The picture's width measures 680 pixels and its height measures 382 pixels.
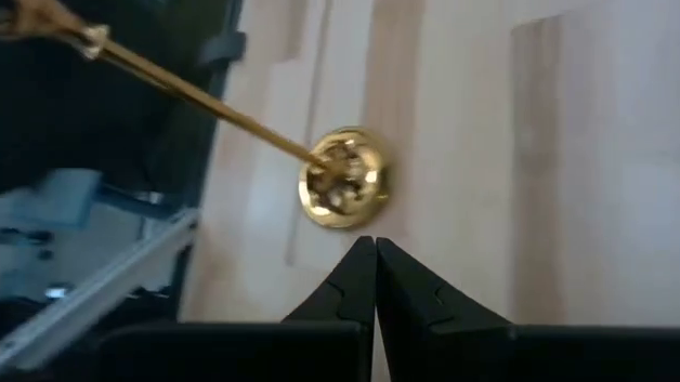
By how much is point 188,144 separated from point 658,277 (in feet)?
1.087

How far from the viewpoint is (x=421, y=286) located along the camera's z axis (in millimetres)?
71

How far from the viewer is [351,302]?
0.213 feet

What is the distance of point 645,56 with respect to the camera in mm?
159

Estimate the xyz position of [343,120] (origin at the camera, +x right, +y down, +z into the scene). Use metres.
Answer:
(0.003, -0.047, 0.238)

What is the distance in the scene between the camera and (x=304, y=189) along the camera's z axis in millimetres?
229

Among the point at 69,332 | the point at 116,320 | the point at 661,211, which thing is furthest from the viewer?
the point at 116,320

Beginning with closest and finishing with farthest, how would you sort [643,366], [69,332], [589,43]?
[643,366]
[589,43]
[69,332]

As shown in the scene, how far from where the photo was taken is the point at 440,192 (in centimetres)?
19.2

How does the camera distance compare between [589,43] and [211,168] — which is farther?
[211,168]

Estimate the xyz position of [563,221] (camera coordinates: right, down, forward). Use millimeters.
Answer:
(102, 14, 159)

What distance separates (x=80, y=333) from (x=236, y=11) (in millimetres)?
300

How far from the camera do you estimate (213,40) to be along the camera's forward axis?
332 mm

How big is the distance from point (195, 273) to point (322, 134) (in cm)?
14.8

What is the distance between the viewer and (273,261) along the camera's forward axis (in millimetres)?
238

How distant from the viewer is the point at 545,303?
155 millimetres

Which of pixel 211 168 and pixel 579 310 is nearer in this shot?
pixel 579 310

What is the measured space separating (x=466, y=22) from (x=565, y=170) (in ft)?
0.351

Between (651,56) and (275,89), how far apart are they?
0.229 m

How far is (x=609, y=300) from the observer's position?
144mm

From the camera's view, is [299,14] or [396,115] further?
[299,14]

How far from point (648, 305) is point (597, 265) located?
0.070ft

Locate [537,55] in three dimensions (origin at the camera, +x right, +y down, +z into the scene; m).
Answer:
(0.104, -0.071, 0.183)
